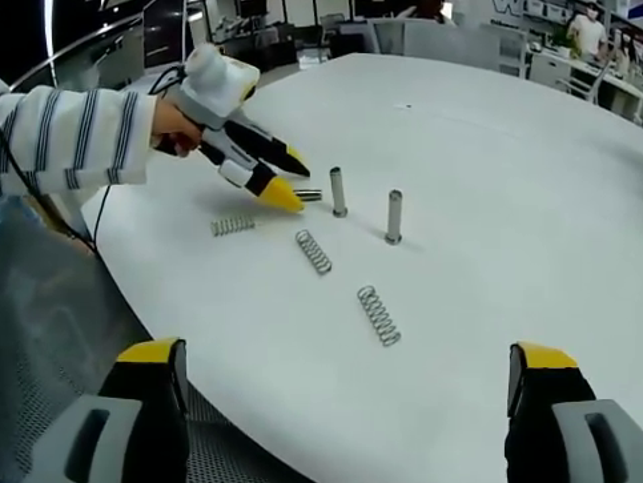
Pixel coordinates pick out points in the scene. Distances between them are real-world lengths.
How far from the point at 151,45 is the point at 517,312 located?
100.1 cm

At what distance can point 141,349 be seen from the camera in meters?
0.08

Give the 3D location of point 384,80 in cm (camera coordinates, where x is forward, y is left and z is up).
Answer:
(69.3, -17.3, 45.8)

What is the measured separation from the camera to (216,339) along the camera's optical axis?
228mm

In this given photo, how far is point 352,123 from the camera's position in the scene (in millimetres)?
491

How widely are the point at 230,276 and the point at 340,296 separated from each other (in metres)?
0.11

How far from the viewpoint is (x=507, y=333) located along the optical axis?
0.19 metres

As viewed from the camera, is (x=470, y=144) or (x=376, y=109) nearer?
(x=470, y=144)

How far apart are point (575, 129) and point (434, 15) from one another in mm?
1382

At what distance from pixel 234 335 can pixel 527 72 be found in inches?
123.37

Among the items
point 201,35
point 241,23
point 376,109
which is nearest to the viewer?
point 376,109

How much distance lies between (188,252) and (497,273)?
0.34m

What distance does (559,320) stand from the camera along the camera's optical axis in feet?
0.59

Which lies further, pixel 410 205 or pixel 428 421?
pixel 410 205

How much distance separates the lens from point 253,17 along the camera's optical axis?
376.2 cm

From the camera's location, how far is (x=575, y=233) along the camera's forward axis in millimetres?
239

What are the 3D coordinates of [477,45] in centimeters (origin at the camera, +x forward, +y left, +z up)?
(89.1, -68.7, 87.5)

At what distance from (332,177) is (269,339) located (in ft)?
0.55

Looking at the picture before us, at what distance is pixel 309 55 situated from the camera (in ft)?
13.80

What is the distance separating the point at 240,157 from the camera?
27.6 centimetres

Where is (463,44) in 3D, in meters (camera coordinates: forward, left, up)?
(0.914, -0.628, 0.883)

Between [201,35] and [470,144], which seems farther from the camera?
[201,35]

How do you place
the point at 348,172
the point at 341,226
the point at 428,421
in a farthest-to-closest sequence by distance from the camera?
1. the point at 348,172
2. the point at 341,226
3. the point at 428,421
